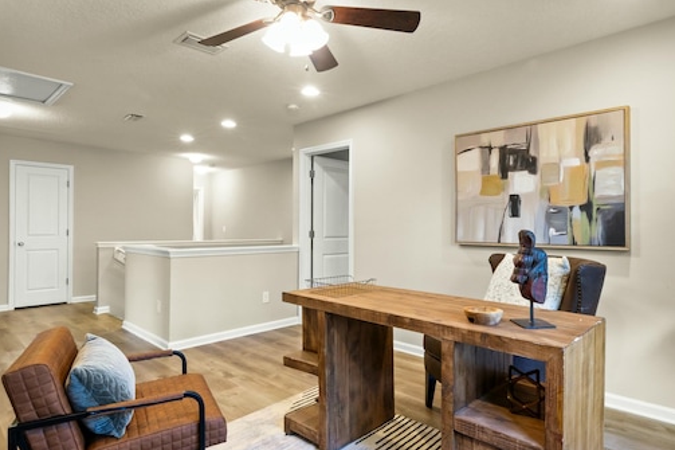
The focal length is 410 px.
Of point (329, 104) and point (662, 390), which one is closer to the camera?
point (662, 390)

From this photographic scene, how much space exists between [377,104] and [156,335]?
3.28 metres

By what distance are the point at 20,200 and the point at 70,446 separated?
6.17 meters

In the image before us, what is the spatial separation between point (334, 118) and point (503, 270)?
9.21ft

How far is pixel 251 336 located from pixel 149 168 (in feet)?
14.4

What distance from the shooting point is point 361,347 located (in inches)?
86.4

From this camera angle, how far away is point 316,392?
2.89 metres

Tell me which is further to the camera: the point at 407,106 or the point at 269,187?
the point at 269,187

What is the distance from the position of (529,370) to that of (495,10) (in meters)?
2.04

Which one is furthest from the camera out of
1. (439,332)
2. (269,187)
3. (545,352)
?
(269,187)

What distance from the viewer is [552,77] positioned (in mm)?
2909

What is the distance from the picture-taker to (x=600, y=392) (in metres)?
1.54

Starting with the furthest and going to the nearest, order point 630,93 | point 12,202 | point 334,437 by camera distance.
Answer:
1. point 12,202
2. point 630,93
3. point 334,437

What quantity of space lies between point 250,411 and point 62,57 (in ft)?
9.72

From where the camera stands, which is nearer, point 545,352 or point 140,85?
point 545,352

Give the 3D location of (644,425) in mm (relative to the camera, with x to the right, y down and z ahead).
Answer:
(1869, 1216, 2308)

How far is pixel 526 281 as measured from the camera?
146 centimetres

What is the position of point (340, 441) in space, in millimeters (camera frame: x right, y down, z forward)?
(17, 1152, 2114)

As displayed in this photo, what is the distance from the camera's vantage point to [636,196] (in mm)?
2478

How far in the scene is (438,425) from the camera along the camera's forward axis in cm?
237

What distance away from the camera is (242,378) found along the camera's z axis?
3211mm

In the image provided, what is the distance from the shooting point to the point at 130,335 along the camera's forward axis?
4597 millimetres

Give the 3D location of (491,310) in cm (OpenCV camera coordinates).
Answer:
(60, 33, 153)
